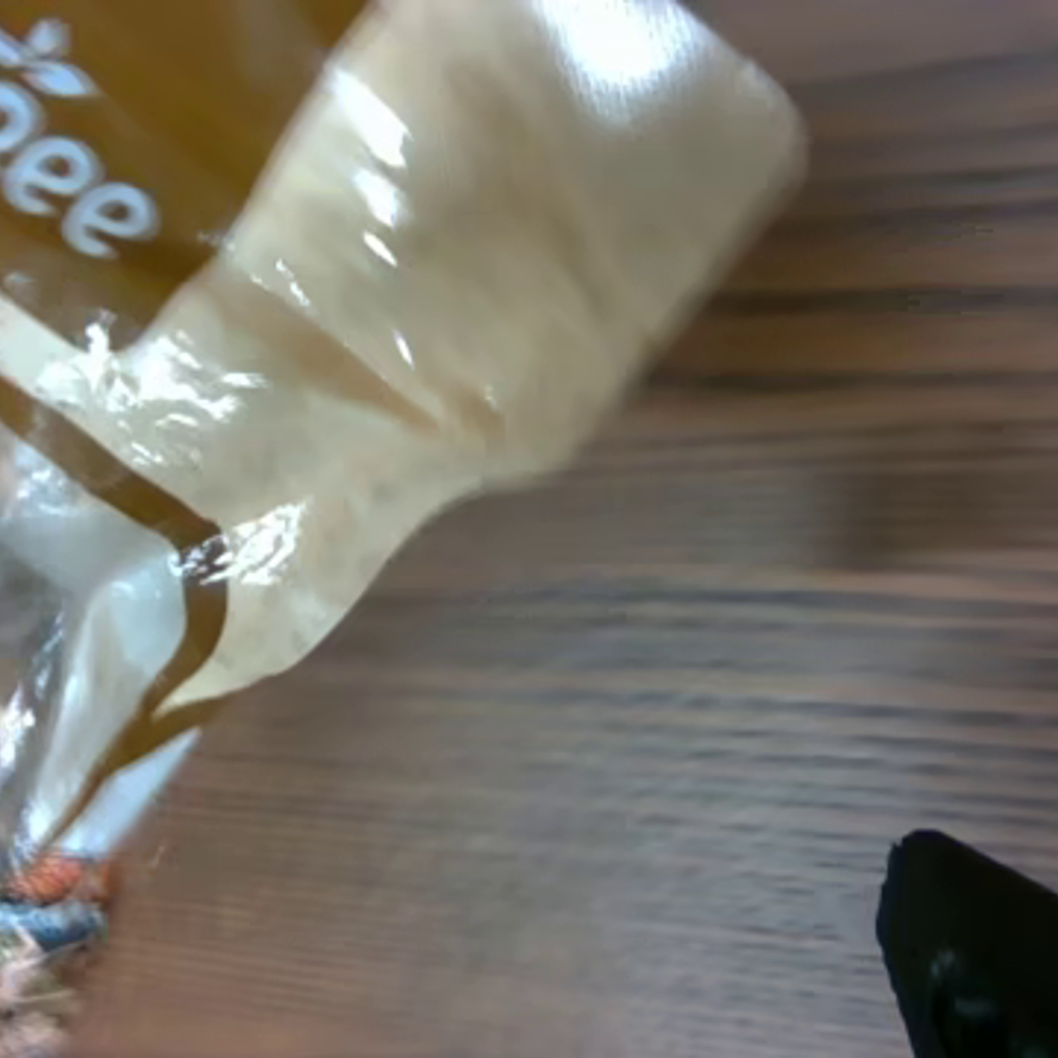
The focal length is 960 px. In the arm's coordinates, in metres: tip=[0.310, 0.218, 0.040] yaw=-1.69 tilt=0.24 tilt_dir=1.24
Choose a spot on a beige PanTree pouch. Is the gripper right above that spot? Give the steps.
Beige PanTree pouch: pixel (42, 307)
Spot straight below the gripper: (508, 649)
Gap right in the image: about -0.069 m
Gap up in the image: about 0.046 m
Image right, in the arm's axes = (cos(yaw), sin(yaw)) = (cos(-1.69), sin(-1.69)) = (-0.119, -0.993)
Image up, in the arm's axes = (-sin(yaw), cos(yaw)) = (0.993, -0.119)
Move = gap right * image right + gap up * image up = -0.069 * (-0.119, -0.993) + 0.046 * (0.993, -0.119) = (0.054, 0.063) m
Goal = tip + move = (0.310, 0.218) + (0.054, 0.063) = (0.364, 0.281) m
Distance to move = sqrt(0.054^2 + 0.063^2) = 0.083 m
Lined up (within 0.02 m)? 0.083 >= 0.02, so no
